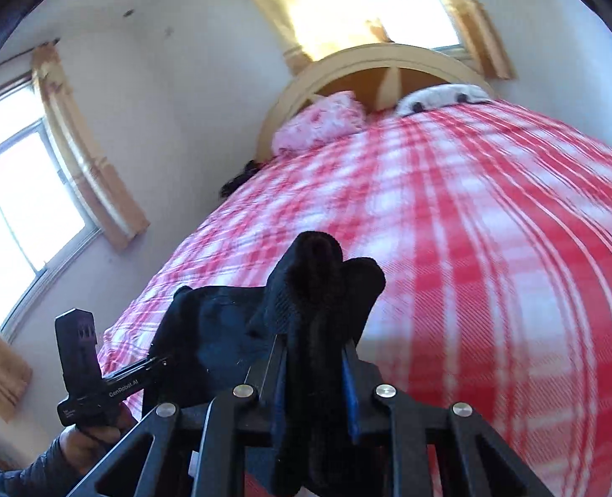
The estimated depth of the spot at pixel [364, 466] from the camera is 3.0 inches.
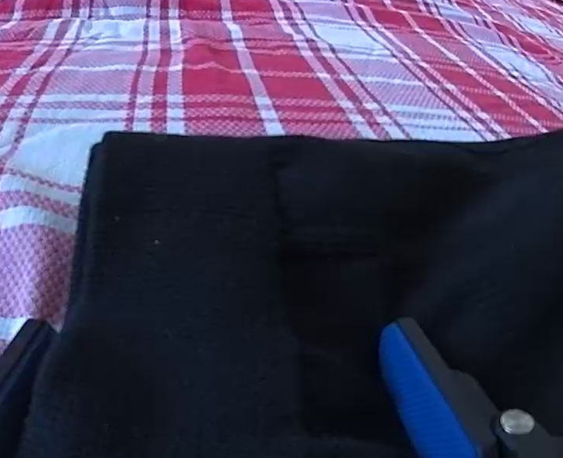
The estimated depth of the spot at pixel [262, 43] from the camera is 11.2 inches.
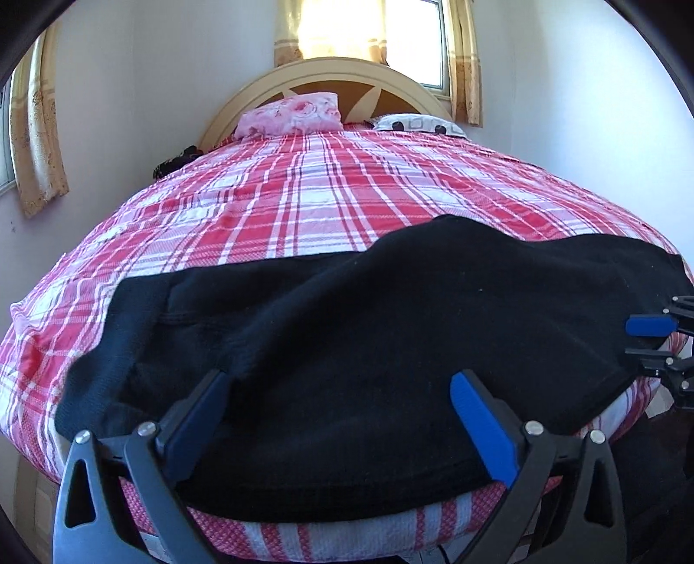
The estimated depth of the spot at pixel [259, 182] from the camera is 15.4 inches.
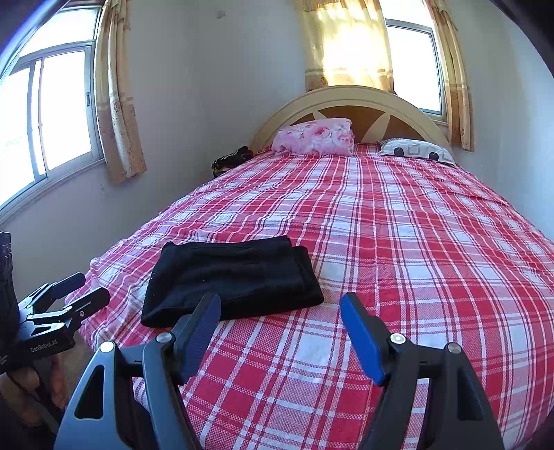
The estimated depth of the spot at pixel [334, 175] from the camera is 34.5 inches.
